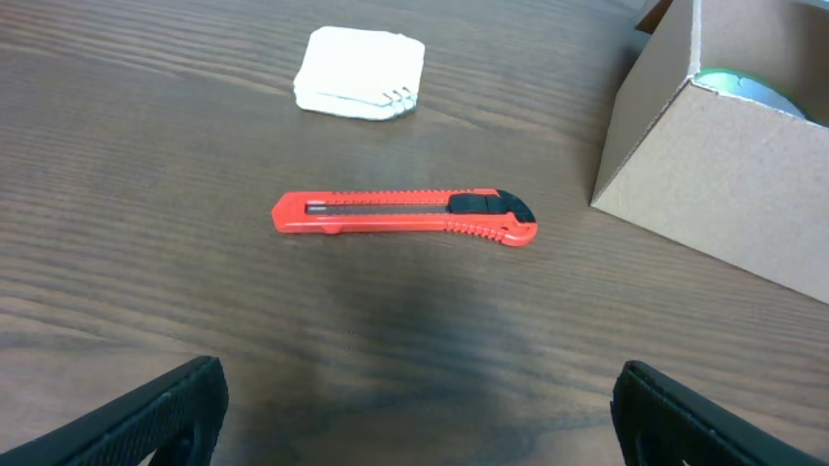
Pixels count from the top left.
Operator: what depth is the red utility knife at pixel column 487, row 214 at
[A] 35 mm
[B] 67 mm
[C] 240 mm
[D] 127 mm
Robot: [C] 240 mm
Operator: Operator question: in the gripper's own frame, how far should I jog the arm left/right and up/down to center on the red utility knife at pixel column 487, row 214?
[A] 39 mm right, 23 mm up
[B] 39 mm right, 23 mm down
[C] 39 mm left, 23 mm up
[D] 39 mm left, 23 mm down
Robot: [B] 39 mm right, 23 mm down
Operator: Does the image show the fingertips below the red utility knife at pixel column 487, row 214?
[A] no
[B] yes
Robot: [B] yes
